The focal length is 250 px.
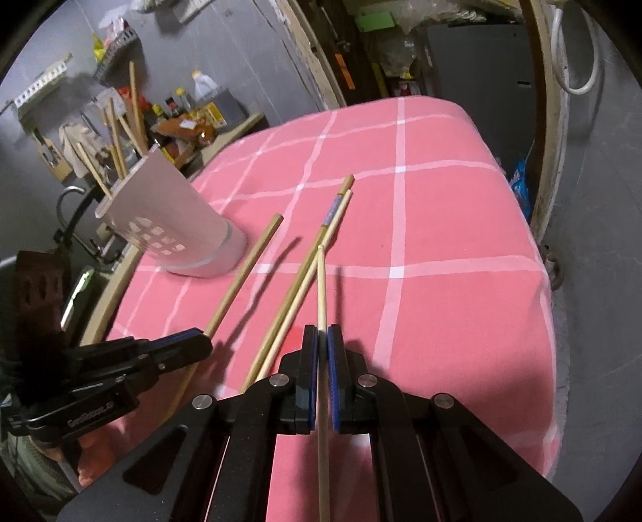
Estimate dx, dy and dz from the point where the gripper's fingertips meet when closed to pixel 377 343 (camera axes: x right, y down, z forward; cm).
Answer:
(3.2, 0.6, 0.2)

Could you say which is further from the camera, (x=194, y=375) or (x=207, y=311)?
(x=207, y=311)

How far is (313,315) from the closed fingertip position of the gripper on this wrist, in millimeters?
32

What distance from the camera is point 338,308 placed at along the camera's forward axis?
15.6cm

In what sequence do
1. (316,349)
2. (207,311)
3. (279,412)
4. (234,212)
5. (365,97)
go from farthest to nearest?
(365,97), (234,212), (207,311), (316,349), (279,412)

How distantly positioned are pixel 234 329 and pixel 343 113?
348mm

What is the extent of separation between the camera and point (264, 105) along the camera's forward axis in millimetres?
672

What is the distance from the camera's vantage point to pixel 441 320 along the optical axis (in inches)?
4.83

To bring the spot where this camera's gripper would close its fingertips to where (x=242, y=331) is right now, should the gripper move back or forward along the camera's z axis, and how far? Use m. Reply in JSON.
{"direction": "forward", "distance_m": 0.047}

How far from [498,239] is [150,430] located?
317mm

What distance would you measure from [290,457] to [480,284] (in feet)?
0.48

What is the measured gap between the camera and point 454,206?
161 millimetres

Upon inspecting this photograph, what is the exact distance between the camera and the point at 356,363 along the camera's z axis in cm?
9.0

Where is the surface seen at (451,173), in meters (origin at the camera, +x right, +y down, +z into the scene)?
(0.114, -0.081, 0.178)

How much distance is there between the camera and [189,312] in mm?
217

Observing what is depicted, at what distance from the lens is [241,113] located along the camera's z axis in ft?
2.16

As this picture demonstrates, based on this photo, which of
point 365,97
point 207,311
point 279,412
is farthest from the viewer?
point 365,97

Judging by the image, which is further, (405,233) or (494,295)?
(405,233)

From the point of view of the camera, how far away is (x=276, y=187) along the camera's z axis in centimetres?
27.6

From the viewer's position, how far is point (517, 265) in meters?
0.12

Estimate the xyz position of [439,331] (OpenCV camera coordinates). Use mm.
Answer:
(66, 34, 120)

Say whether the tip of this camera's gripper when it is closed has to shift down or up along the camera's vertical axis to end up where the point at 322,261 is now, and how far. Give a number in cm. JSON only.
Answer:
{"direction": "up", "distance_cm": 4.1}

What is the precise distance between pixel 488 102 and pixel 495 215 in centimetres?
101.0

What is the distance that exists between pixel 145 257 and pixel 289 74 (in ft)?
2.08

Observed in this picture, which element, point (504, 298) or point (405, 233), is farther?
point (405, 233)

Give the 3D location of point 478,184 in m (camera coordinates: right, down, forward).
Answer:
(0.130, -0.068, 0.162)

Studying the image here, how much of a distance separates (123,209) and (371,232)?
0.675 feet
